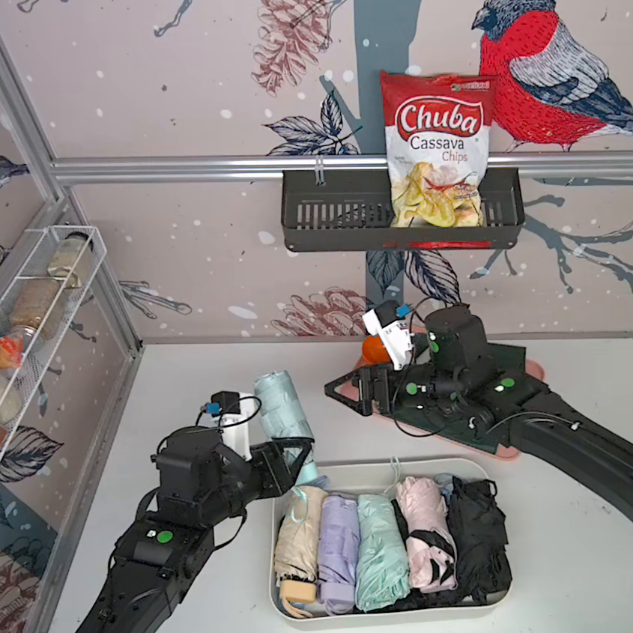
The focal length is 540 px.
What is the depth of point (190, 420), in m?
1.088
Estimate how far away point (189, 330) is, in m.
1.260
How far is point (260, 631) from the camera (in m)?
0.846
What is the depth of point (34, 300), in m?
0.793
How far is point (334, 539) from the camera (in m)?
0.826
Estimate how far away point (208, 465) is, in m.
0.595
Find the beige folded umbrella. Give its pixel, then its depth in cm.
(301, 524), 83.9 cm
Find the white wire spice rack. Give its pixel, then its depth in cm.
(22, 324), 76.7 cm
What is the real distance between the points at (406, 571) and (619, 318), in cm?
81.2
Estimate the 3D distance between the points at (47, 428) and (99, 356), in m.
0.237
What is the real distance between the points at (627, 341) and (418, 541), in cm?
75.0
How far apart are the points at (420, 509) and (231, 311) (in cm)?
65.2
